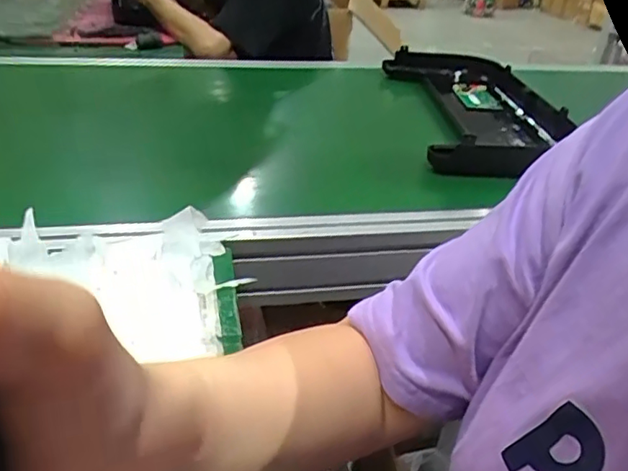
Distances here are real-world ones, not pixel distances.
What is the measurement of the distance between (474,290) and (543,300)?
38mm

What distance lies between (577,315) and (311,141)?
0.69 m

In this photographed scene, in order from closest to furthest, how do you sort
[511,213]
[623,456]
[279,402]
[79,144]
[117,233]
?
[623,456] < [279,402] < [511,213] < [117,233] < [79,144]

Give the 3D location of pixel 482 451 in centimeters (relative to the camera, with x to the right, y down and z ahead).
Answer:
(7.8, 9.9, 26.2)

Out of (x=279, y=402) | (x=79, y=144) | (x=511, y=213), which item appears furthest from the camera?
(x=79, y=144)

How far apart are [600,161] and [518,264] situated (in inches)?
2.24

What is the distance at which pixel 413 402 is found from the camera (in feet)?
1.05

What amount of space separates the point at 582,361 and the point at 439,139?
2.929ft

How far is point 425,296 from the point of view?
0.31 meters

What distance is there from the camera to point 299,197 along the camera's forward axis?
0.91 m

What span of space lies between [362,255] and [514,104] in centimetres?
46.9

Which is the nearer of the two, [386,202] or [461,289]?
[461,289]

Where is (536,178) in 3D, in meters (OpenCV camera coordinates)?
(0.108, -0.027, 0.277)

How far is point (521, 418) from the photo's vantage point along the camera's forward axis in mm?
245

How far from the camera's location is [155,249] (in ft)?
1.60

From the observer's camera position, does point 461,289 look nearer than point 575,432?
No

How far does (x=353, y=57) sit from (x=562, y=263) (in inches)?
80.40

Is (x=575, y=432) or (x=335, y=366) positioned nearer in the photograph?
(x=575, y=432)

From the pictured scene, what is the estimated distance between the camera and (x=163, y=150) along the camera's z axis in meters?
0.85

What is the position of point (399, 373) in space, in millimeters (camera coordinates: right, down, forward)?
(47, 76, 316)

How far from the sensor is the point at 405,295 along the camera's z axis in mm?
316

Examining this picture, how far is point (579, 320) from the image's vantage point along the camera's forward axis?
0.23m

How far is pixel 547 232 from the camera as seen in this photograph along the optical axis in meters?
0.26
